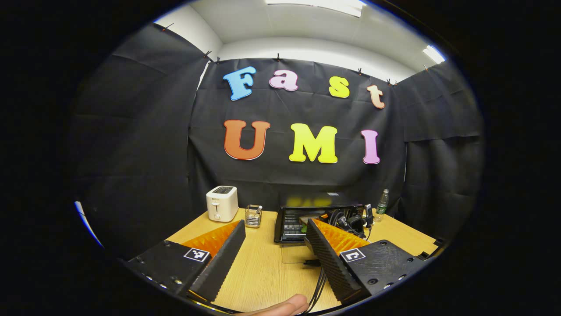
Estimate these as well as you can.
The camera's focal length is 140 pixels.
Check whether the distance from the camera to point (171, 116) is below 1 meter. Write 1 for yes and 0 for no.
1
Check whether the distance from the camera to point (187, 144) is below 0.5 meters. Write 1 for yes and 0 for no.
0
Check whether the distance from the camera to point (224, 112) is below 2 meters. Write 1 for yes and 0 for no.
1
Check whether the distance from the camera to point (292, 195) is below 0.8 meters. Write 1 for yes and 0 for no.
1
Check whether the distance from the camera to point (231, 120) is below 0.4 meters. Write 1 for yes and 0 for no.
0
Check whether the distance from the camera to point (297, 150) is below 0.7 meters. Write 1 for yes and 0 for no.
0
